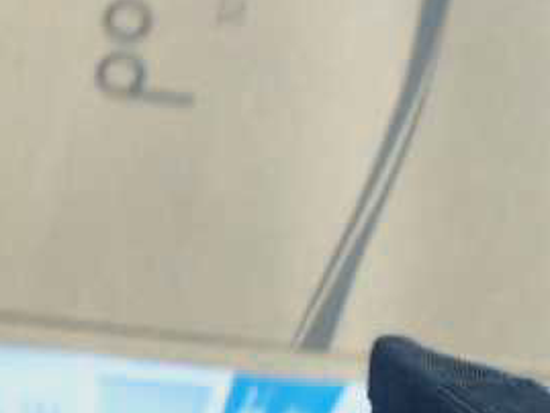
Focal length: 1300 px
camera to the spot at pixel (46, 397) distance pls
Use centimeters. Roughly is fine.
Roughly 27 cm from the viewpoint.
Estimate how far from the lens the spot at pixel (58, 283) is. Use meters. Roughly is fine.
0.25 m from the camera.
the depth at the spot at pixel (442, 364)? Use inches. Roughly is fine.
It's roughly 6 in from the lens.
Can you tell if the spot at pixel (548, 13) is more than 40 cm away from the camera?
No.
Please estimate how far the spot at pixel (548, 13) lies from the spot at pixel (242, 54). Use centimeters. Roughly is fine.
Just about 7 cm.
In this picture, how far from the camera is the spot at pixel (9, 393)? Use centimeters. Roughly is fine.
The spot at pixel (9, 393) sits about 27 cm away.
